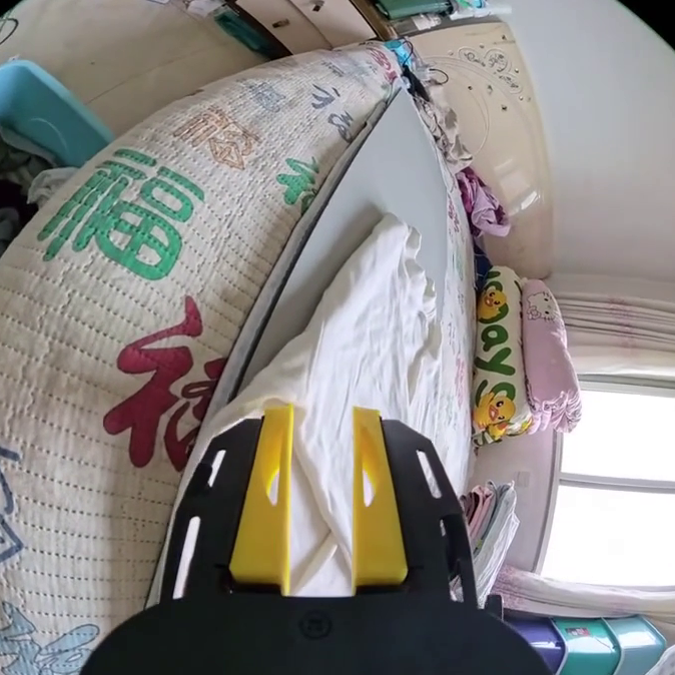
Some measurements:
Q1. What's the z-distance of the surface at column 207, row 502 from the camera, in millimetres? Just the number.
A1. 66

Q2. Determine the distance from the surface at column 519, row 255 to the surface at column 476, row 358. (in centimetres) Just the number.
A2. 108.2

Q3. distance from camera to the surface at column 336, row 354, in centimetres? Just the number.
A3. 24.4

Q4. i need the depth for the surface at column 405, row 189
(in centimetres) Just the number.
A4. 49.9

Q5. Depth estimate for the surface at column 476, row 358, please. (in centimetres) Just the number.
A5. 126.3

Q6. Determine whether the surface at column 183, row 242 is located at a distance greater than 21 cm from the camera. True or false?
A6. False

